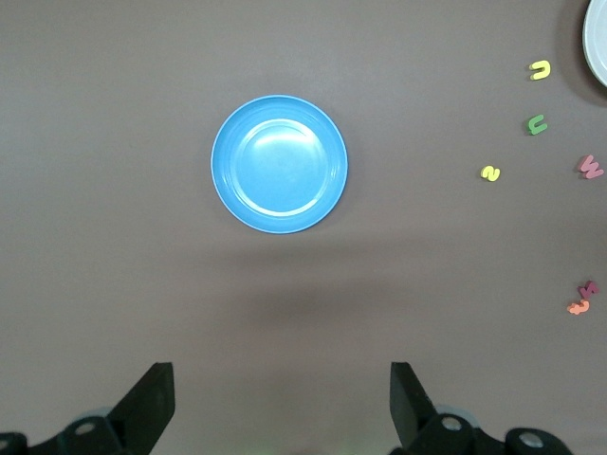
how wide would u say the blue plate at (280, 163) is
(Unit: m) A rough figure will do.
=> I'd say 0.20 m.
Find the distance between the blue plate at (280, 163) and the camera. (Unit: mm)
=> Around 545 mm.
